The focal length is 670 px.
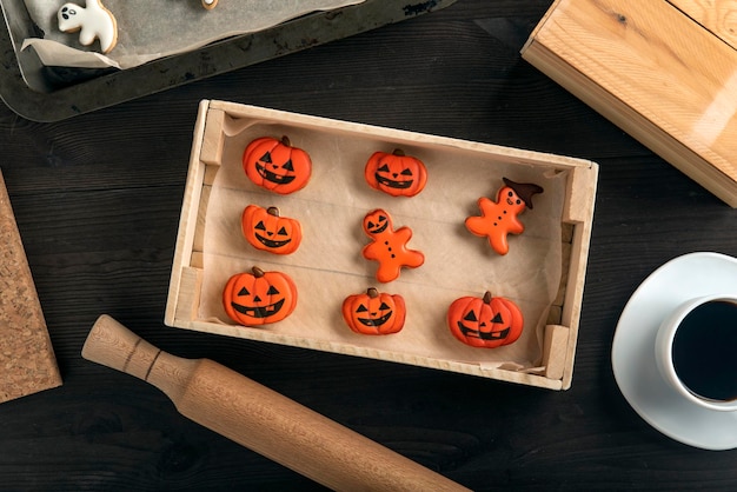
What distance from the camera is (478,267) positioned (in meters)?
0.73

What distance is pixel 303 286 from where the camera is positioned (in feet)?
2.39

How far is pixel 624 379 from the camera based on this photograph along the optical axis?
74 centimetres

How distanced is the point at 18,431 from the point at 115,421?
118 millimetres

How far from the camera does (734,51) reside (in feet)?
2.28

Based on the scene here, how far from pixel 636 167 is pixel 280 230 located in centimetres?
42

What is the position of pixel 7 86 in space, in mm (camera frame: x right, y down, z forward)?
(-413, -182, 765)

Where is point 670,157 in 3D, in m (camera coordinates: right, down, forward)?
(0.34, -0.10, 0.76)

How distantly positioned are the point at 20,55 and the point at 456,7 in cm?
50

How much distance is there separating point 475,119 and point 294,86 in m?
0.22

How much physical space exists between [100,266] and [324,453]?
348 millimetres

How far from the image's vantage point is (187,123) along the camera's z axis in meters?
0.79

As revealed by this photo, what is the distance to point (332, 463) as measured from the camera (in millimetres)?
694

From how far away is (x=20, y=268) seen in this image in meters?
0.78

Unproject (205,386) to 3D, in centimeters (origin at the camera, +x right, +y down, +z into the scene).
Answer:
(-17, 15, 70)

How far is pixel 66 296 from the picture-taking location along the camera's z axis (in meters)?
0.80

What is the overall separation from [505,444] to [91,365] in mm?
500

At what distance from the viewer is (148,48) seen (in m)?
0.78
